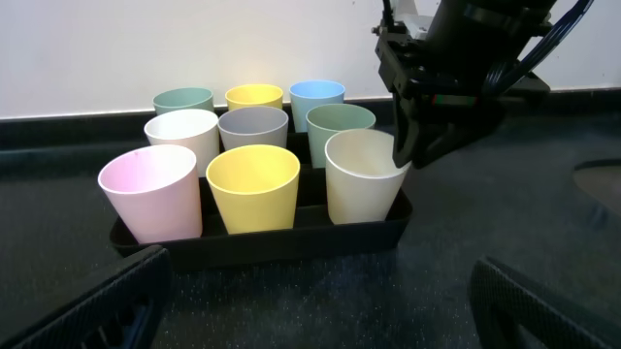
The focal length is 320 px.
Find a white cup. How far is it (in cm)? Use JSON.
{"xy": [354, 199], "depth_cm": 26.5}
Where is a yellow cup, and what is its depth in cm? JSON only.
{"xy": [253, 173], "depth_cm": 30.0}
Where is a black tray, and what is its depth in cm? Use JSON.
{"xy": [315, 238], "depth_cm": 26.9}
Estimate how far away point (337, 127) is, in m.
0.38
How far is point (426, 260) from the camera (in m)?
0.28
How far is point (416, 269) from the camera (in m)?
0.28
